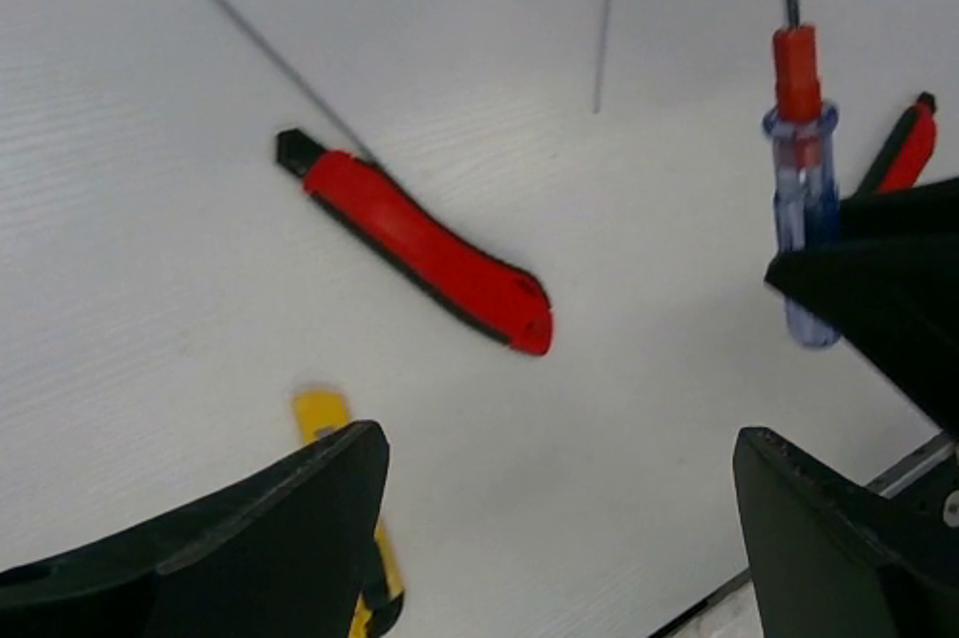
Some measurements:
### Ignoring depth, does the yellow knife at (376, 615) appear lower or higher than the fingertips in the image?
Lower

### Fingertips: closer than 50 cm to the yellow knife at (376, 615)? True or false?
True

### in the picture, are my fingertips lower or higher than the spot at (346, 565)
Higher

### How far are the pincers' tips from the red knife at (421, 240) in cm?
22.5

